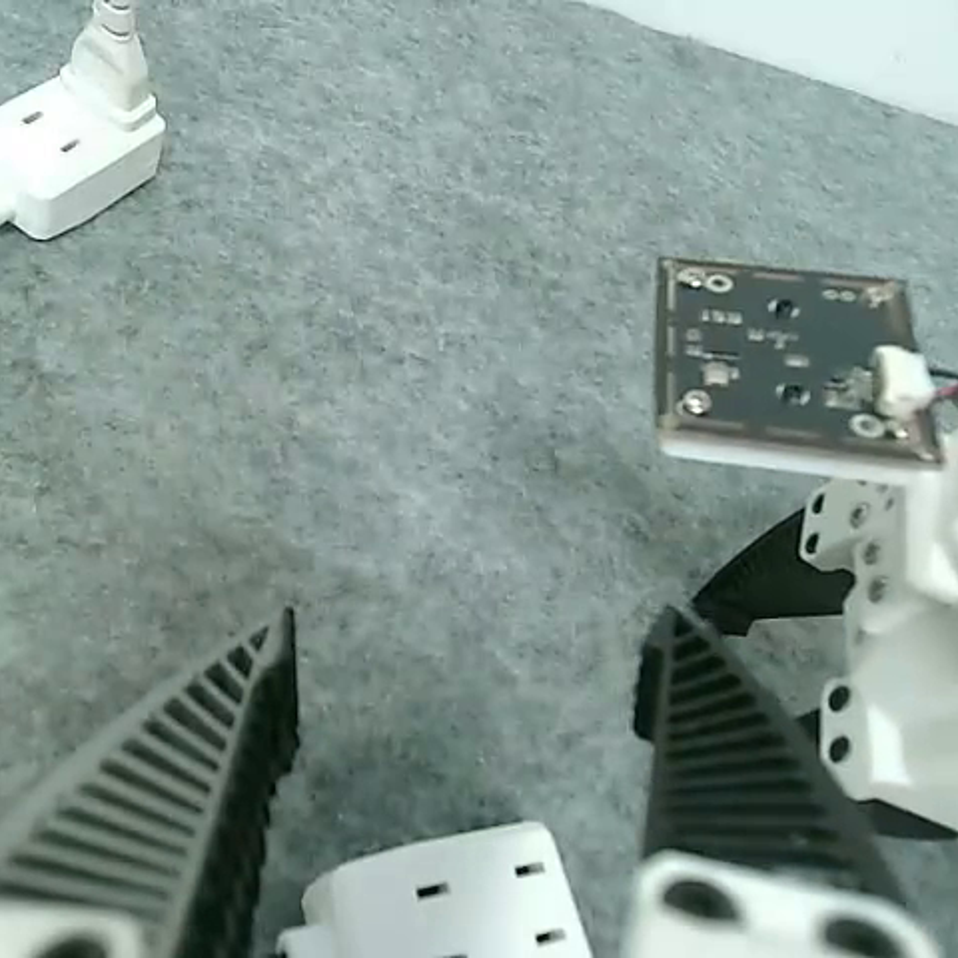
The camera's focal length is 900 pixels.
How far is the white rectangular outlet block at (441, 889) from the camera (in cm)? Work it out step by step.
Actual span ≈ 5.1 cm
Opposite edges: (306, 889), (569, 889)
Span in pixels = 569 - 306 = 263 px
Distance = focal length * actual span / span in pixels = 900 * 5.1 / 263 = 17.5 cm
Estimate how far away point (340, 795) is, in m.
0.186
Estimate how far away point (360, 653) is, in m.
0.205
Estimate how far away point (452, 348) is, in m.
0.276
